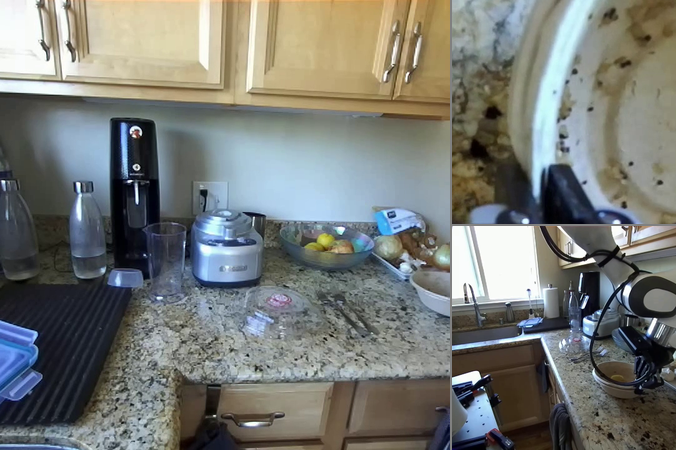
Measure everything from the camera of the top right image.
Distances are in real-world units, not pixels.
* **Euclidean distance pixel (640, 147) to pixel (509, 44):** 7.5 cm
* **Euclidean distance pixel (477, 91) to pixel (576, 183):** 8.6 cm
* **Euclidean distance pixel (488, 183) to pixel (627, 187):** 6.2 cm
* **pixel (627, 187) observed depth:** 24.0 cm
* **lens-to-pixel (509, 44) distance:** 23.0 cm
* **measured depth of pixel (488, 183):** 23.0 cm
* **estimated depth of pixel (650, 221):** 24.2 cm
* **pixel (477, 91) depth estimate:** 22.6 cm
